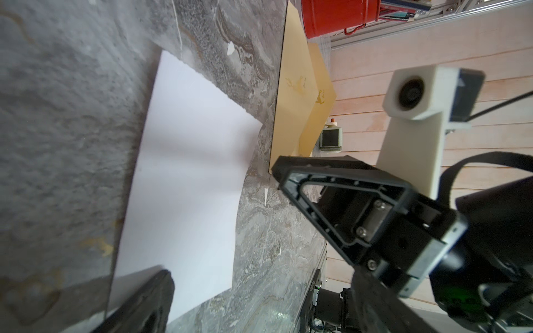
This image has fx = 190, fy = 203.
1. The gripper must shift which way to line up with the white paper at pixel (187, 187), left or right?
left
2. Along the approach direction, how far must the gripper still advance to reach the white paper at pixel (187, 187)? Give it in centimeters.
roughly 2.9 cm
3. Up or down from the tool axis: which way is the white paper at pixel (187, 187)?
up
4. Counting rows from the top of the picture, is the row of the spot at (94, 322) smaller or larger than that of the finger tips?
larger
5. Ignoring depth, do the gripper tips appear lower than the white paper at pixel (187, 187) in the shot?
yes
